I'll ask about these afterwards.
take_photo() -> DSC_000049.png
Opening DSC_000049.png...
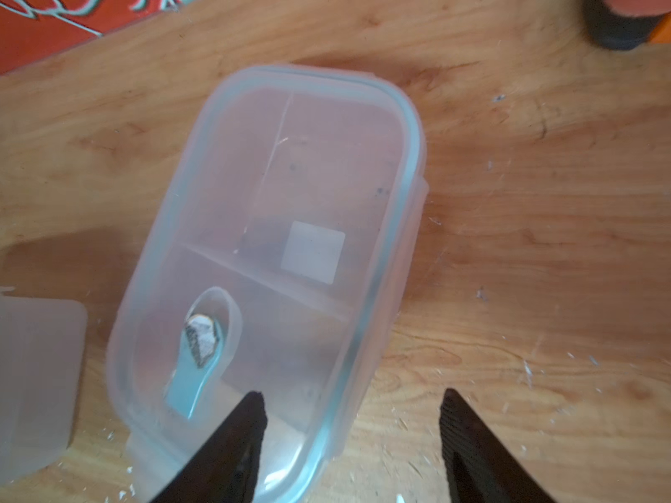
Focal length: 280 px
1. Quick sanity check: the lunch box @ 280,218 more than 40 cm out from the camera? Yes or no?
no
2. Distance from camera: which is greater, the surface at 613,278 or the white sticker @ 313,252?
the white sticker @ 313,252
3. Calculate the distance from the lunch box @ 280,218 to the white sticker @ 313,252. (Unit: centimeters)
roughly 3.9 cm
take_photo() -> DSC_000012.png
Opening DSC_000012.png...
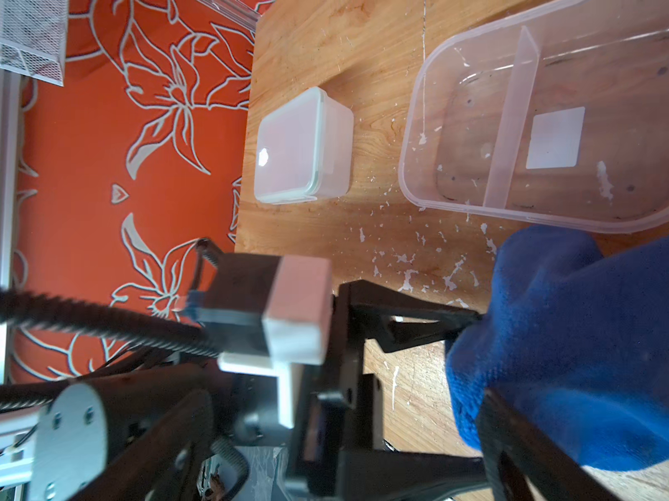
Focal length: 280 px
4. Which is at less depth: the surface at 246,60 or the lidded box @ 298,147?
the lidded box @ 298,147
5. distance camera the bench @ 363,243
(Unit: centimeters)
roughly 39.6 cm
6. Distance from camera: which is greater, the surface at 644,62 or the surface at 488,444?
the surface at 644,62
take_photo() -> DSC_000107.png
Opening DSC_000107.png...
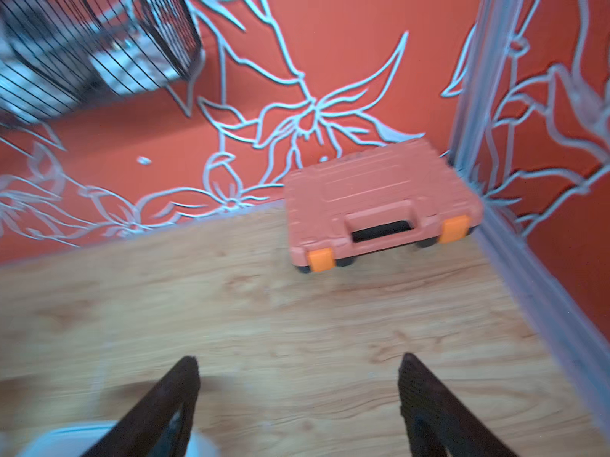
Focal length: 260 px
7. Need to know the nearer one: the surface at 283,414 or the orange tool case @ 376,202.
the surface at 283,414
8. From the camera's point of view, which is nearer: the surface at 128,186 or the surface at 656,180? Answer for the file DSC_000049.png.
the surface at 656,180
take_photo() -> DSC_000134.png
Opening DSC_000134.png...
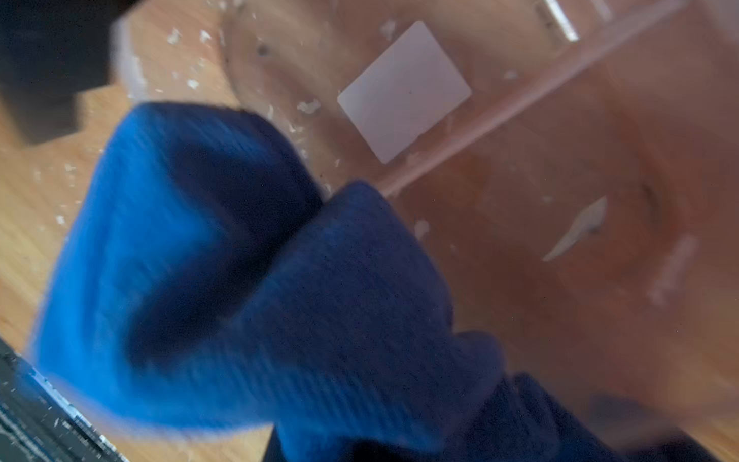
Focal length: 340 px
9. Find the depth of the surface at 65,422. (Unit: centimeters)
roughly 24.0 cm
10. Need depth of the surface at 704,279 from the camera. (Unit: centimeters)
roughly 14.5 cm
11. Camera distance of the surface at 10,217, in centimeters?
roughly 20.2 cm
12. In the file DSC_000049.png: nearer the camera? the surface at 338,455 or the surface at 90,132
the surface at 338,455
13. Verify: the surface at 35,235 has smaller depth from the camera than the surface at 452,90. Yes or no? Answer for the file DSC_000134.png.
no
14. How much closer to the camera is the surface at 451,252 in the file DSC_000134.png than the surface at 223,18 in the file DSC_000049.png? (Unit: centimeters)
13.3 cm
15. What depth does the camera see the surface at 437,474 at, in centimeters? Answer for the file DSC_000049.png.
roughly 15.5 cm
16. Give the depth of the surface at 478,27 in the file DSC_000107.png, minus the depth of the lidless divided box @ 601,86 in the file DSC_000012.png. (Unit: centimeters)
16.4 cm
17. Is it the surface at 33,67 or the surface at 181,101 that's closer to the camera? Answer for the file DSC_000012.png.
the surface at 33,67
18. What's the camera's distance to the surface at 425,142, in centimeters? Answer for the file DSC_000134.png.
roughly 14.9 cm
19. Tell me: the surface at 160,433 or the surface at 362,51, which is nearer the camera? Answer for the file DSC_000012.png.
the surface at 160,433
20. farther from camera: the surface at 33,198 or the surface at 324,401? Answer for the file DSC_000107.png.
the surface at 33,198
